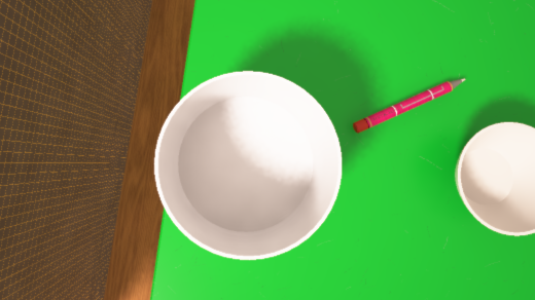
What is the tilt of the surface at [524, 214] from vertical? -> 26°
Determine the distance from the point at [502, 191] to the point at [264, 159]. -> 23 centimetres
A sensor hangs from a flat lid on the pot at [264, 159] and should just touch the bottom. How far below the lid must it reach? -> 9 centimetres
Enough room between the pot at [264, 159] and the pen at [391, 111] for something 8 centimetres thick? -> No
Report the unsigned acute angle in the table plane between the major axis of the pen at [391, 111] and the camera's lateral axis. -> 24°
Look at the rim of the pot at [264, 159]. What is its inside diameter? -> 13 centimetres
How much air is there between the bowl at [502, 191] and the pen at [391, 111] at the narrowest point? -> 5 centimetres
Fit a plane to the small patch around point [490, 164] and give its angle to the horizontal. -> 0°
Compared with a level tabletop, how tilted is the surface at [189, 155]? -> 0°
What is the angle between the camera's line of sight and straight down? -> 5°
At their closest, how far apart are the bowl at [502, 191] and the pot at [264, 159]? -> 11 centimetres
